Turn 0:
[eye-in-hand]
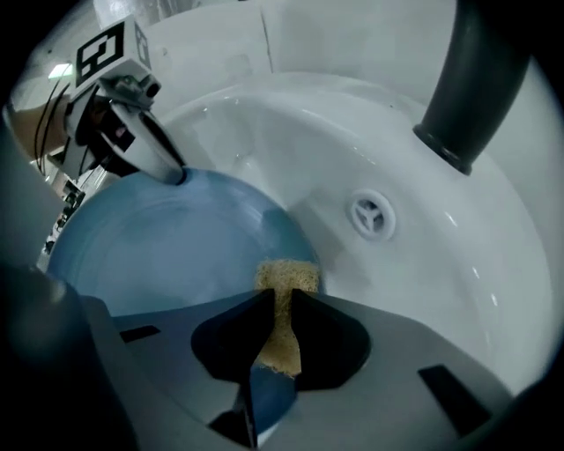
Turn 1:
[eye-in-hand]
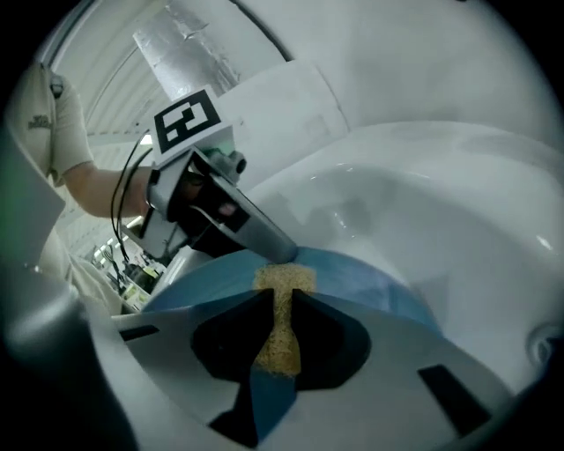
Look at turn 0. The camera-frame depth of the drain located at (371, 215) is 0.06m.
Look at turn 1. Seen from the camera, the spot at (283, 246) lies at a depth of 0.11m.
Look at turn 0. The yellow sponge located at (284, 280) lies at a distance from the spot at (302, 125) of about 0.13m.
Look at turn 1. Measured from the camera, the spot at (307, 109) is 0.25m away.
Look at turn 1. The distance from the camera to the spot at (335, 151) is 0.20m.
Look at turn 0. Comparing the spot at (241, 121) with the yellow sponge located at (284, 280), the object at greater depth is the spot at (241, 121).
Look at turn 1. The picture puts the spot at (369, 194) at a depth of 0.13m.
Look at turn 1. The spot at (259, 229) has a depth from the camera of 0.10m.
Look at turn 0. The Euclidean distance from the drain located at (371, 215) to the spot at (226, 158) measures 0.24m.
